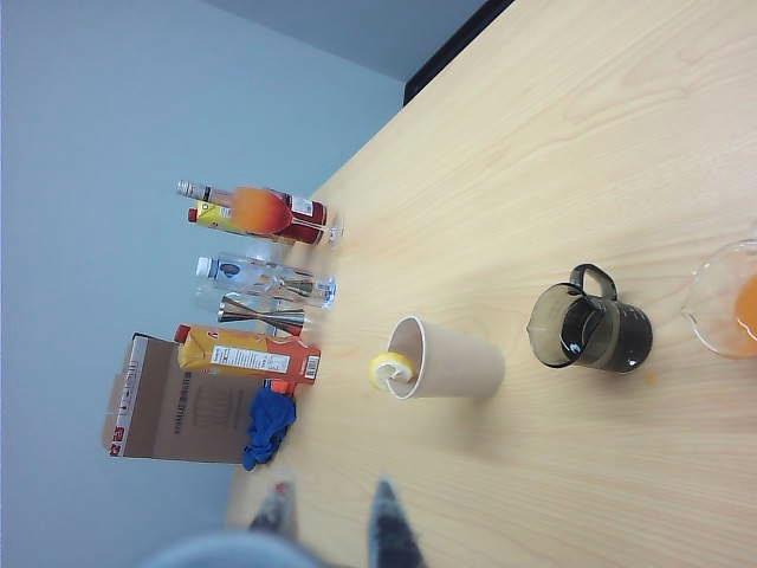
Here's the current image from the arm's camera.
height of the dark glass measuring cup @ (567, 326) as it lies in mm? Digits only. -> 58
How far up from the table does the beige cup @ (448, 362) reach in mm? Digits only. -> 94
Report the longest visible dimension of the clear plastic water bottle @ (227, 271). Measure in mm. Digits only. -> 242
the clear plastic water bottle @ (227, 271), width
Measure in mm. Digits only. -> 60
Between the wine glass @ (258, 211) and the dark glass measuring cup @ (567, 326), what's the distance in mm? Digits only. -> 684
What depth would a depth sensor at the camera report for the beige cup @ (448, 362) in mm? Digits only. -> 472
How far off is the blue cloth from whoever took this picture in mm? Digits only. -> 1060
